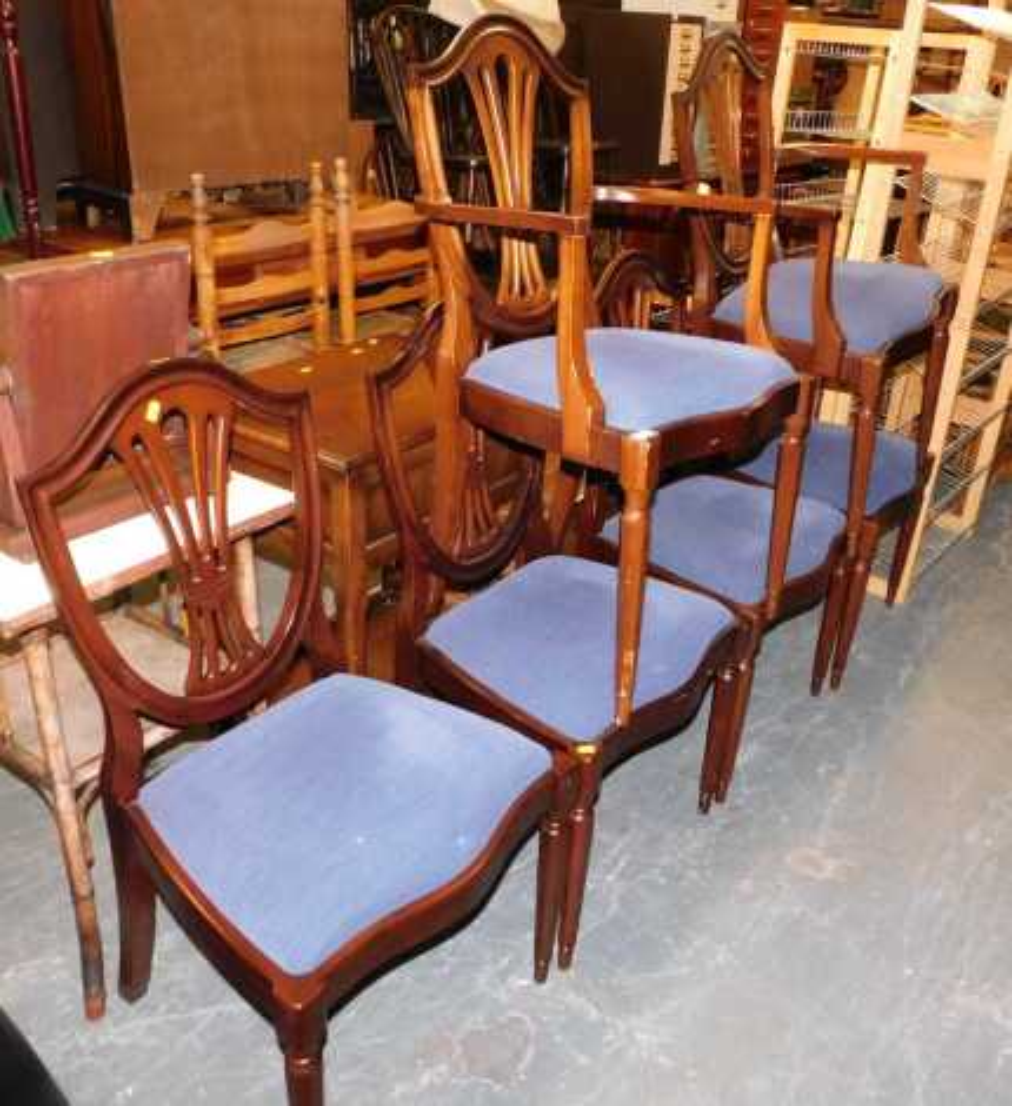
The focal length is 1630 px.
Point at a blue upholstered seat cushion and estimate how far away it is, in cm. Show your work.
Position in the image: (337, 813)
Endpoints: (177, 860), (540, 747)
Apparent size = √((540 − 177)² + (860 − 747)²) = 380 px
Real size ≈ 43.3 cm
Depth = focal length × real size / apparent size = 1630 × 43.3 / 380 = 185.7 cm
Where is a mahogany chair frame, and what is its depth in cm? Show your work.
Position in the image: (483, 565)
Endpoints: (370, 377), (704, 805)
Apparent size = √((704 − 370)² + (805 − 377)²) = 543 px
Real size ≈ 73.7 cm
Depth = focal length × real size / apparent size = 1630 × 73.7 / 543 = 221.2 cm
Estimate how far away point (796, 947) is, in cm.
228.7
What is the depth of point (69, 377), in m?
1.929
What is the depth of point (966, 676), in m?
2.938
